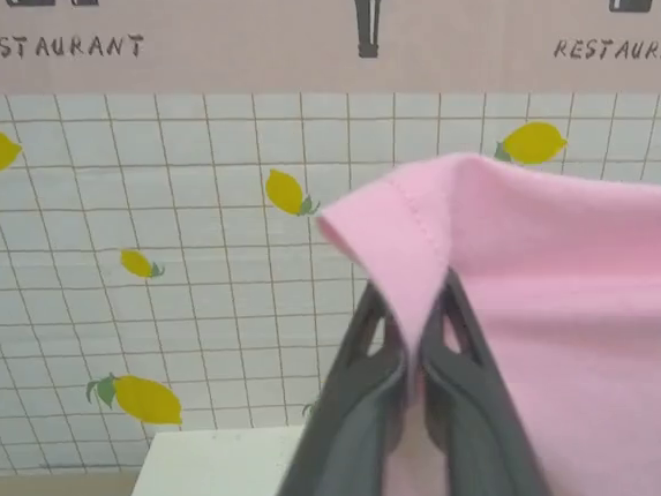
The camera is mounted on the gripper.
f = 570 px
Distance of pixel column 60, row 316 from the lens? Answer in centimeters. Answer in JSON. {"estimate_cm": 68.3}
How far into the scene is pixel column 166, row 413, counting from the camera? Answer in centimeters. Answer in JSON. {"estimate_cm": 75.3}
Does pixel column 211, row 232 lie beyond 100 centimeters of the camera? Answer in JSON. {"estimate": false}
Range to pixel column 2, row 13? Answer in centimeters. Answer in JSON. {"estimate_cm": 53.2}
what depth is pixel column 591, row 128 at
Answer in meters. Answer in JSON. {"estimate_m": 0.570}
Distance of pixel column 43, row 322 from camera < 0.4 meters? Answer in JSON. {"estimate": false}
